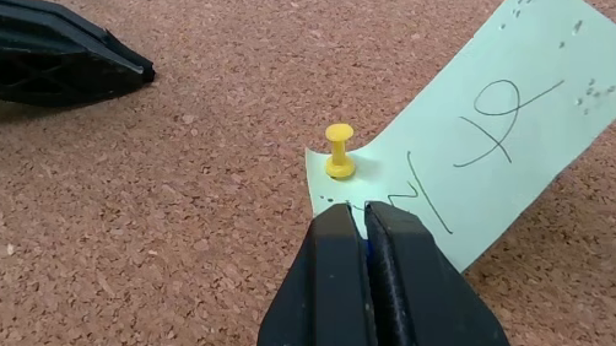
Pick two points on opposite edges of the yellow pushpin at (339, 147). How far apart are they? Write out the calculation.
Physical size ≈ 1.4 cm
Endpoints: (339, 124), (340, 178)
Apparent size = √((340 − 339)² + (178 − 124)²) = 54 px
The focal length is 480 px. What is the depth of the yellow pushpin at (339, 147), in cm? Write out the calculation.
Depth = focal length × physical size ÷ apparent size = 480 × 1.4 ÷ 54 = 12.4 cm
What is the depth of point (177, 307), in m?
0.101
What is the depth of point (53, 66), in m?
0.143
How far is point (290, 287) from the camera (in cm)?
7.5
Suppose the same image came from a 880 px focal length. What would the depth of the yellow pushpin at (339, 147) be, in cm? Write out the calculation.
Depth = focal length × physical size ÷ apparent size = 880 × 1.4 ÷ 54 = 22.8 cm
